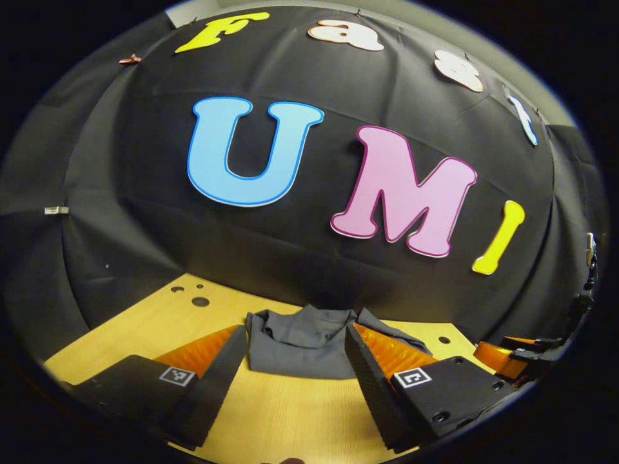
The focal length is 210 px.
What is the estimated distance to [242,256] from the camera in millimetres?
550

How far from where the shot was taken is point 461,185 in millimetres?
404

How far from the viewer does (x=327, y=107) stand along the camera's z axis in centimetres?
39.9

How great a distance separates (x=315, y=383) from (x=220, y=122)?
0.698 meters

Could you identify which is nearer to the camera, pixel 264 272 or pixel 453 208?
pixel 453 208

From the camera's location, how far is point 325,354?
1.227 ft

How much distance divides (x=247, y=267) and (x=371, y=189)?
0.408 metres

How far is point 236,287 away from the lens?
616 millimetres

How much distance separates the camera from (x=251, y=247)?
0.531 meters

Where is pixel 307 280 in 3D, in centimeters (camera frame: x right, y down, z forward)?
(-0.4, 15.1, 55.9)

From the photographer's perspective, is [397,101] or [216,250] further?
[216,250]

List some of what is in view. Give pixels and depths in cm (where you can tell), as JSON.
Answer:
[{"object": "wooden table", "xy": [143, 329], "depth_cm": 31.2}, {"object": "grey garment", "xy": [304, 345], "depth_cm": 40.1}, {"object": "black cloth wall", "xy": [111, 212]}]

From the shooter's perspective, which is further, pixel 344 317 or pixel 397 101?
pixel 344 317

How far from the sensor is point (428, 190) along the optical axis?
42.2 cm

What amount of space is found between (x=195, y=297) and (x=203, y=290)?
2.04 inches

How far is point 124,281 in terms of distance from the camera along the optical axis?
0.502 meters

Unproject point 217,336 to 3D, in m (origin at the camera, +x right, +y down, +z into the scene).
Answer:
(-0.061, 0.080, 0.112)

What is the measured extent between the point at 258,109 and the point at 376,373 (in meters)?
0.548
